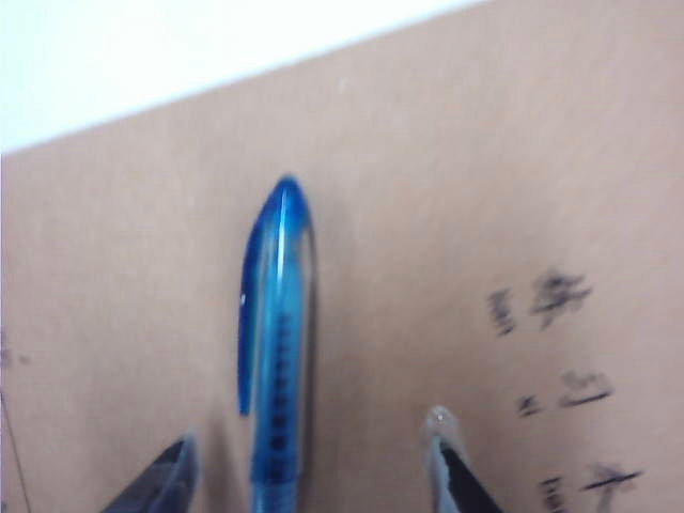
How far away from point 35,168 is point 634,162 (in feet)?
0.503

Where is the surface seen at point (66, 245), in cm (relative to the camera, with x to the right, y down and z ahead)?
(-7.4, -0.3, 12.8)

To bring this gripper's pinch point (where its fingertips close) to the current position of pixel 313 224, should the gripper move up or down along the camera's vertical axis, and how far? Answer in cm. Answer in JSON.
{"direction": "up", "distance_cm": 4.5}

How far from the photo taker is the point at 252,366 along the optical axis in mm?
114

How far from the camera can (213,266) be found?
12.4 cm

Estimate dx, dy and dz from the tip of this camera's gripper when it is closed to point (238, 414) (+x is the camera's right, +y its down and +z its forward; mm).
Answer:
(-18, 2, 25)

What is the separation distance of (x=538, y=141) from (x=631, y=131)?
22 mm

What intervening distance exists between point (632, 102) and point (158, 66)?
0.121 meters

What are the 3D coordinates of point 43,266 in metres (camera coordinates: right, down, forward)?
(-0.080, 0.003, 0.128)

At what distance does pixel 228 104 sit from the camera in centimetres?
12.7

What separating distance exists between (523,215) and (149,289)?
9.6cm

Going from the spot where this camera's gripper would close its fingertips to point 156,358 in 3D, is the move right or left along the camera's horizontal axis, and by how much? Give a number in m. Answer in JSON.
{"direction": "left", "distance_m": 0.040}

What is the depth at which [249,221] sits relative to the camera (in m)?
0.124

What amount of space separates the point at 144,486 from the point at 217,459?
0.139ft

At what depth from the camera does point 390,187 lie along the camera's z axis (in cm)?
12.2

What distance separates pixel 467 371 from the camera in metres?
0.119

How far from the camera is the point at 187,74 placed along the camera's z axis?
129 mm

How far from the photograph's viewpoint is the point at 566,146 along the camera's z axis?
0.120 metres

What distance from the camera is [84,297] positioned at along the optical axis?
0.415 feet

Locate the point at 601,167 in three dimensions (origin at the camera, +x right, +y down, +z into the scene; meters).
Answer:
(0.062, -0.021, 0.119)

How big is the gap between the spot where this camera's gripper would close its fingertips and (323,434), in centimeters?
2.5

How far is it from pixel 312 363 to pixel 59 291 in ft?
0.226
